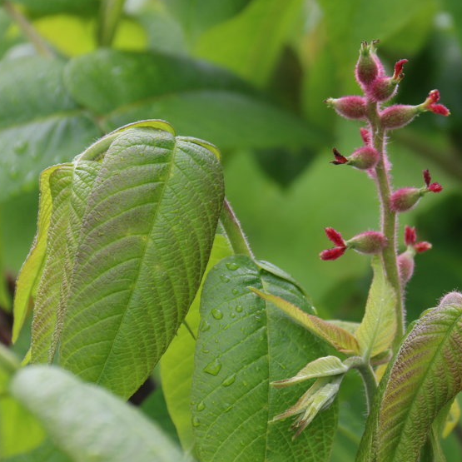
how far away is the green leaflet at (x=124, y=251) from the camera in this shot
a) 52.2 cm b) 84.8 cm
a) 52.2 cm
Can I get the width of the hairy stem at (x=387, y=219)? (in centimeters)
0.6 cm.
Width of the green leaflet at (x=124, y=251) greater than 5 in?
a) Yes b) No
b) No
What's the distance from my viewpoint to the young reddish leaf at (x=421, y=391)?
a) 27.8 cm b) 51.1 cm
b) 51.1 cm
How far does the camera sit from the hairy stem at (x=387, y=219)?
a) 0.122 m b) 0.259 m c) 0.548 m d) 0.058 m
c) 0.548 m
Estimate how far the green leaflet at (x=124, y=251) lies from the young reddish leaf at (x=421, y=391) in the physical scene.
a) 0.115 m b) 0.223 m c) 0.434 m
a) 0.115 m
